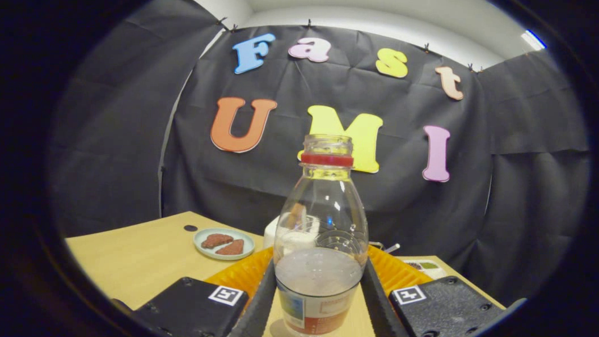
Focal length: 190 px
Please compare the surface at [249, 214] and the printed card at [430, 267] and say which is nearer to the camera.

printed card at [430, 267]

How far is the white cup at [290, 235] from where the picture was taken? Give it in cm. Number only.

9.8

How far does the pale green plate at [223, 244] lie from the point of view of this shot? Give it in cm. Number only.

51.9

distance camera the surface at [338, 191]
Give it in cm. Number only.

9.9

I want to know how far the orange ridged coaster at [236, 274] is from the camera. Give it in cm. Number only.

9.2

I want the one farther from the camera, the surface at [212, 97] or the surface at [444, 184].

surface at [212, 97]

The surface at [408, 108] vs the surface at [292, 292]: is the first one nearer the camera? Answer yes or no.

no

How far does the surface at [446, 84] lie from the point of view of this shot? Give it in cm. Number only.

72.1

